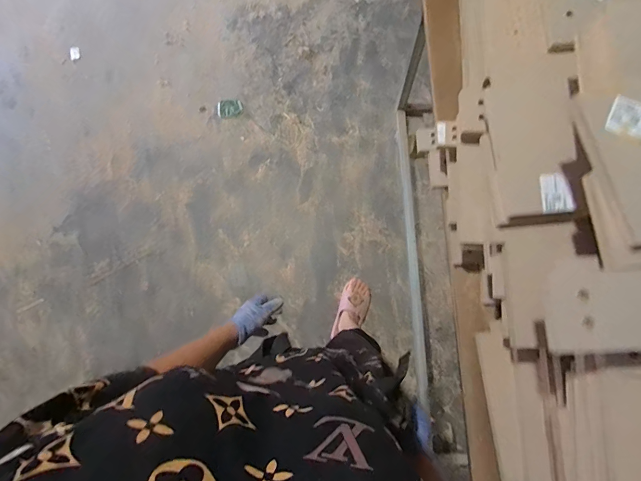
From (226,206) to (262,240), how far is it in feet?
0.616

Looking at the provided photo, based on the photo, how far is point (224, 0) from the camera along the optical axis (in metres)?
1.454

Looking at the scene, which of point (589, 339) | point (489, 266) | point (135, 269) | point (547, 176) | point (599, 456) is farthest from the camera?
point (135, 269)

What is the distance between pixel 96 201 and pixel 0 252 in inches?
18.75

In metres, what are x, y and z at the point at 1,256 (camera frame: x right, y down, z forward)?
(-1.261, 0.064, 1.434)

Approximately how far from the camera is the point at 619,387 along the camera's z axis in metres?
0.389

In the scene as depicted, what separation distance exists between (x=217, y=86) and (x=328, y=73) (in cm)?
43.3

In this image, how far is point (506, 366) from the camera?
1.990 feet

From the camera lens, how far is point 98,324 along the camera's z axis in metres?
1.339

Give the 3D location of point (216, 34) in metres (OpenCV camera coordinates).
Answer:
(-0.414, -0.820, 1.441)

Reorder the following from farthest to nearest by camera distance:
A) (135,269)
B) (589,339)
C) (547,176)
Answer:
(135,269) → (547,176) → (589,339)

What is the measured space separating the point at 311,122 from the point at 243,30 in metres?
0.487

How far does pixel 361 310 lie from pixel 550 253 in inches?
29.09

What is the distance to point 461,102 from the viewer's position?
61.6 centimetres

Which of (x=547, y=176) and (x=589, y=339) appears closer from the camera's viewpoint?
(x=589, y=339)

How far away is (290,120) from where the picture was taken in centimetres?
137.1

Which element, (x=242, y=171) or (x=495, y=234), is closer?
(x=495, y=234)

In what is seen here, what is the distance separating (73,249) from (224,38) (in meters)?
1.002

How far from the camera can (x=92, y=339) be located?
1.334 metres

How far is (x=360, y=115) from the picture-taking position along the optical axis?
1.348m

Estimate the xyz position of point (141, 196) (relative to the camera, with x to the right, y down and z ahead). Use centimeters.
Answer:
(-67.2, -16.7, 135.8)

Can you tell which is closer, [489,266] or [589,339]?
[589,339]

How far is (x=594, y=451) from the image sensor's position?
0.396m
